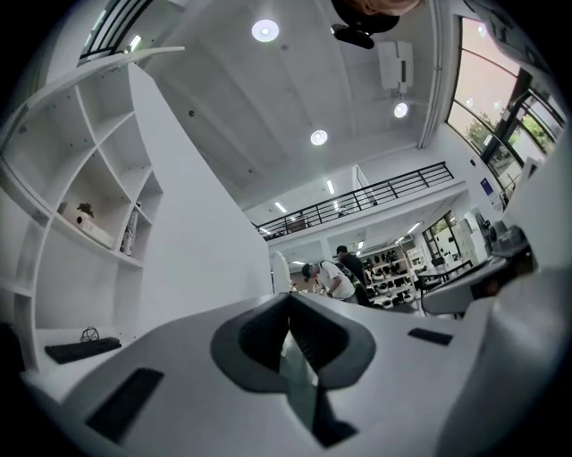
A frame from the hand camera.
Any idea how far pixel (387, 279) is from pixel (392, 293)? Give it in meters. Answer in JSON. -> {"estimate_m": 0.48}
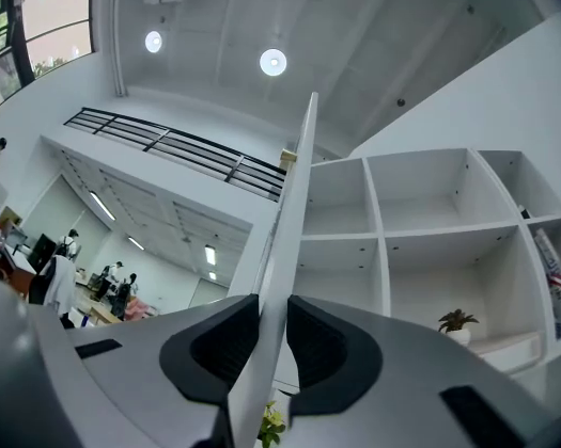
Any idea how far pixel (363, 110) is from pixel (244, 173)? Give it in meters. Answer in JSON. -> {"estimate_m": 3.50}
